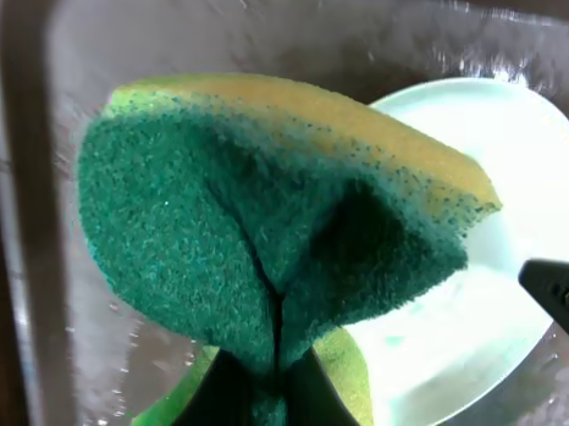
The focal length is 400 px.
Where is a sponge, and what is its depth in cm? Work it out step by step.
Pixel: (257, 219)
Edge pixels: (136, 83), (387, 311)
Size in pixels = sqrt((387 - 136)**2 + (311 - 83)**2) = 339 px
Actual size ~ 6.0 cm
Depth = focal length * actual size / size in pixels = 400 * 6.0 / 339 = 7.1 cm
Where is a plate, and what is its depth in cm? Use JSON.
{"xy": [525, 206], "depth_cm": 20.1}
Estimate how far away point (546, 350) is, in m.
0.26
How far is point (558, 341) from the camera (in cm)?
25.6
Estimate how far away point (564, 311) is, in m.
0.20
